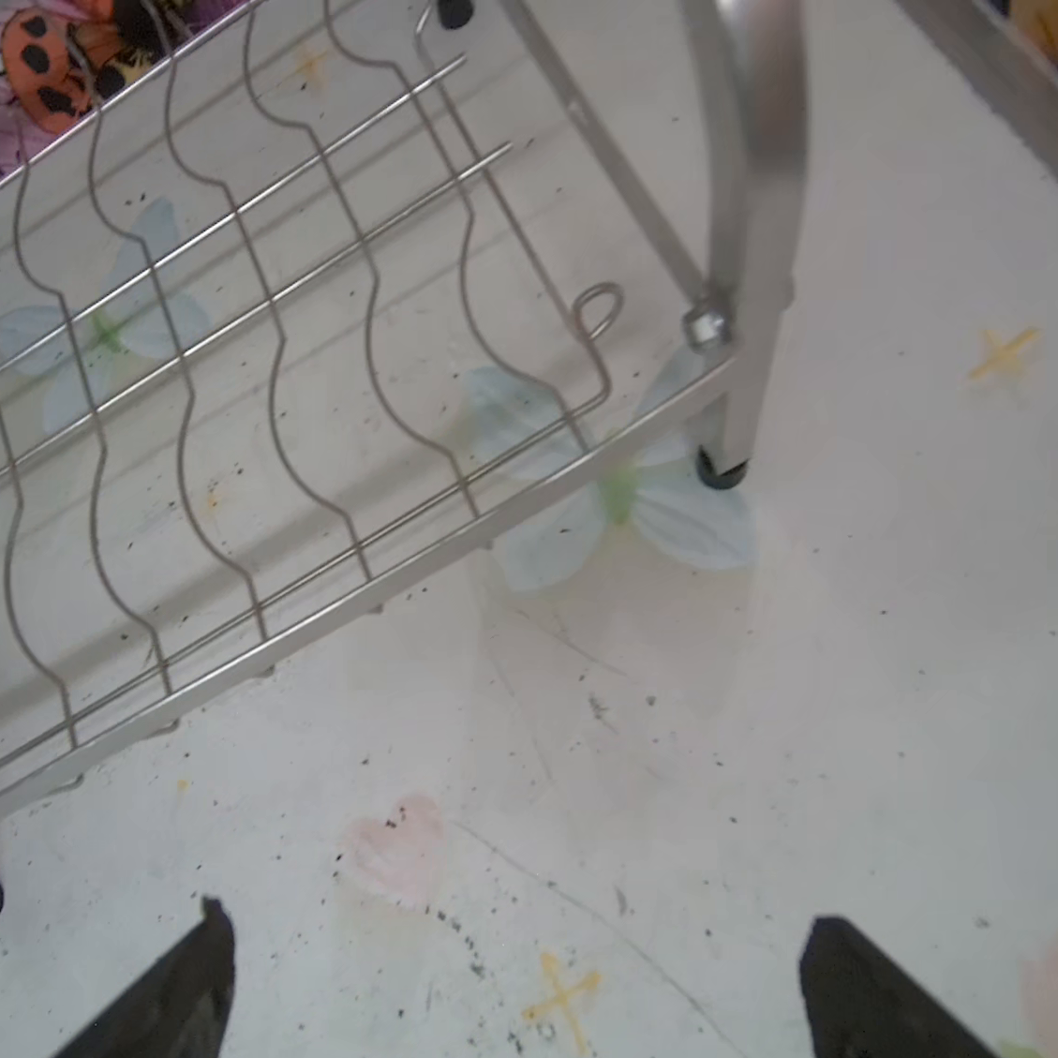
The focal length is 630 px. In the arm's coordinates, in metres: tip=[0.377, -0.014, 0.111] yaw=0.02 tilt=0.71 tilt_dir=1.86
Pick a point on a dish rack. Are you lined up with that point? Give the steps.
Dish rack: pixel (140, 454)
Spot straight below the gripper: (604, 839)
Offset right in the picture ~ -0.197 m
Offset up in the picture ~ 0.140 m
Picture right, in the arm's axes = (cos(yaw), sin(yaw)) = (cos(0.02), sin(0.02)) = (1.000, 0.020)
Picture up, in the arm's axes = (-sin(yaw), cos(yaw)) = (-0.020, 1.000)
Move = offset right * picture right + offset up * picture up = -0.197 * (1.000, 0.020) + 0.140 * (-0.020, 1.000) = (-0.200, 0.136) m
New position = tip + move = (0.377, -0.014) + (-0.200, 0.136) = (0.177, 0.122) m
Distance to move = sqrt((-0.200)**2 + 0.136**2) = 0.242 m
Lined up (within 0.02 m)? 0.242 >= 0.02, so no
